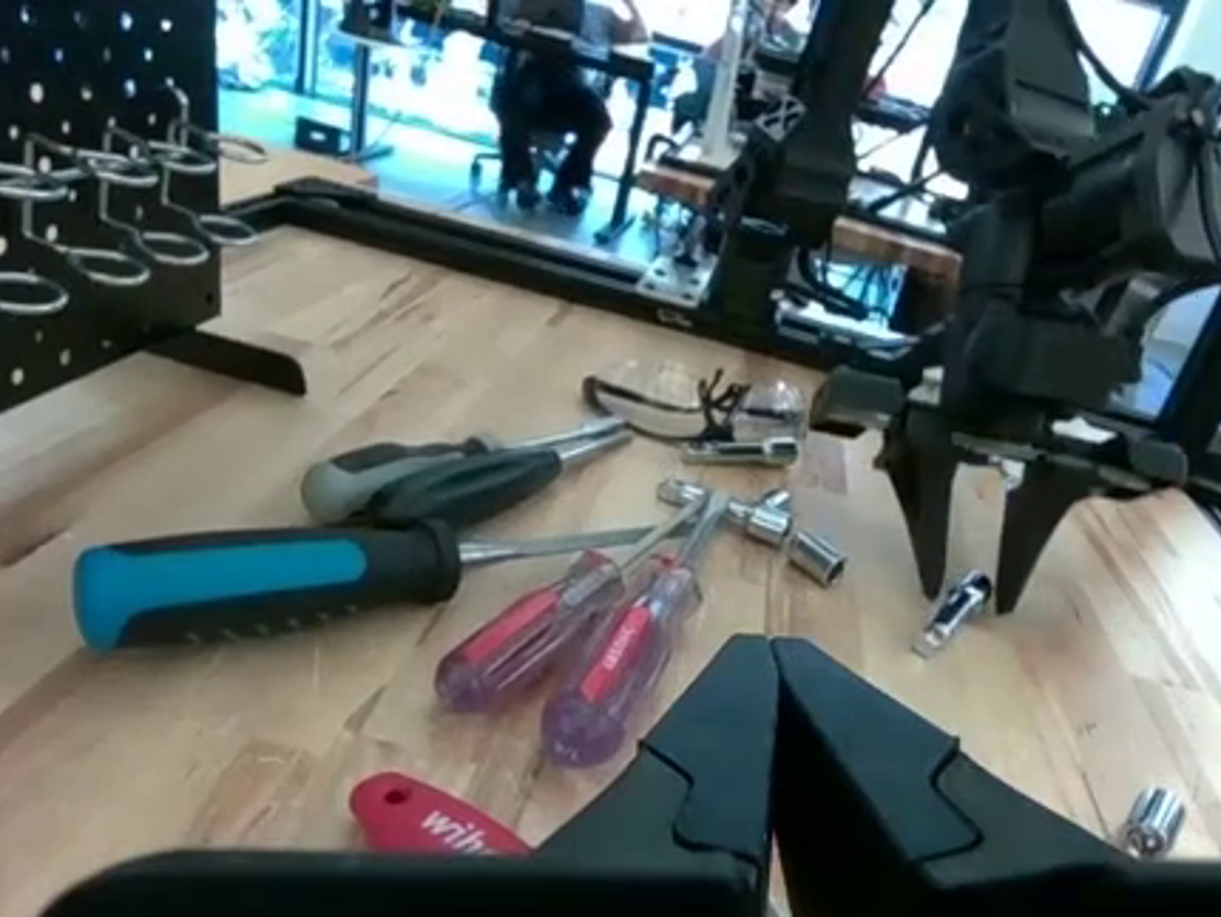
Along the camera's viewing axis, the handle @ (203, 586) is 11.5 inches out.
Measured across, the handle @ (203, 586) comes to 1.3 inches.
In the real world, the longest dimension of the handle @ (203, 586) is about 5.0 inches.
